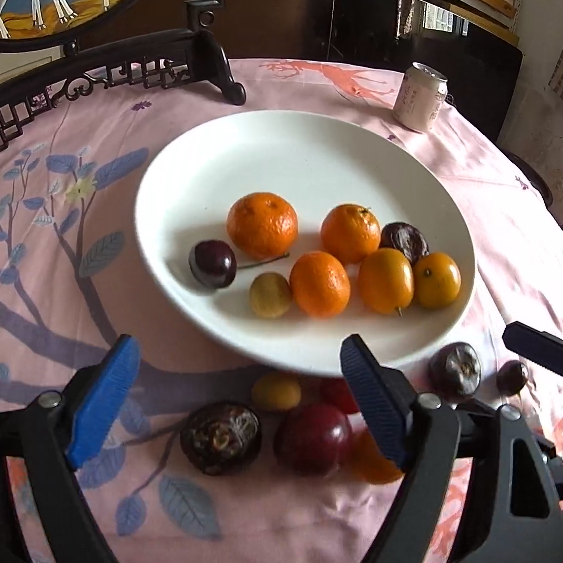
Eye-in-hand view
Input: I'd like to know the width of the mandarin at [262, 223]. I need it in metres. Number only.
Output: 0.043
Input: Need the closer of the mandarin at [262, 223] and the white plate to the camera.
Output: mandarin
Input: What's the spatial distance between the mandarin at [262, 223] and the white plate at [321, 162]? I need it in metres. Number only.
Output: 0.139
